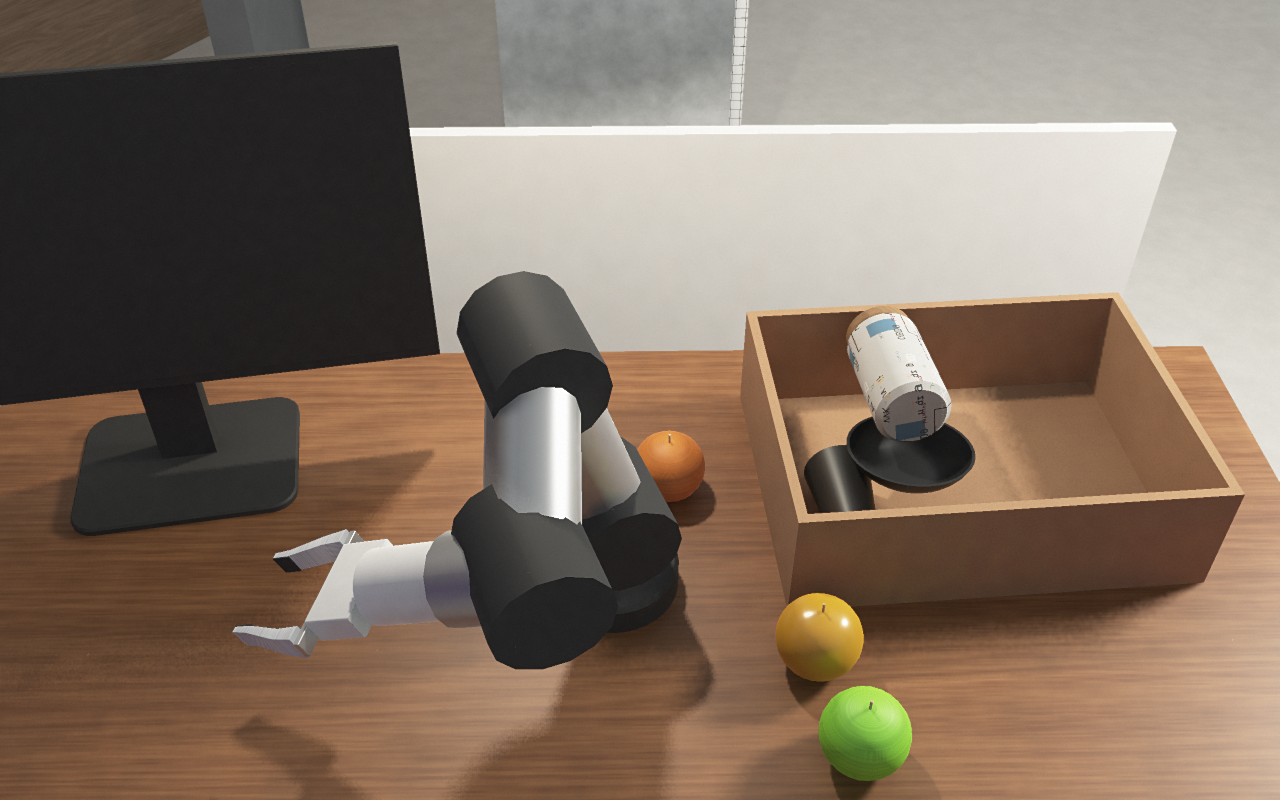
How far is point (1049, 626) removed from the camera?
44.76 inches

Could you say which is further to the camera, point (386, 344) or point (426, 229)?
point (426, 229)

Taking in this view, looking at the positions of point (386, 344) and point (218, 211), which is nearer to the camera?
point (218, 211)

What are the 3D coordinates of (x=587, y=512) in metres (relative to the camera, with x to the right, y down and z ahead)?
(-0.044, 0.095, 1.050)

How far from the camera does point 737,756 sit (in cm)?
103.5

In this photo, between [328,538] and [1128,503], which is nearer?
[328,538]

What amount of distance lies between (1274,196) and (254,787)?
296.0 centimetres

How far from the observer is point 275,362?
1.218 metres

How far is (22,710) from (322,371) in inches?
19.03

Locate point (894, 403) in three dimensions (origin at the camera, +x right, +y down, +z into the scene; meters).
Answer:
(0.241, 0.003, 1.171)

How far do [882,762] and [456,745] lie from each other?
1.155ft

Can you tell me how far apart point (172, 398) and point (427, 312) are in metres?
0.273

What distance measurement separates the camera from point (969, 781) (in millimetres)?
1018

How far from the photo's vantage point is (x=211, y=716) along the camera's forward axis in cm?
106.3

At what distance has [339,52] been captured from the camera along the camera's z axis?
102.4 centimetres

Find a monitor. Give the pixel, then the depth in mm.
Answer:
[204,261], 1129 mm

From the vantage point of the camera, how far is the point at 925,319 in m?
1.309

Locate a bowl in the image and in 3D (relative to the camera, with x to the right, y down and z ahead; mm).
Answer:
[911, 459], at (268, 59, 1224)

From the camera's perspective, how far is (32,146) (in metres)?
1.027
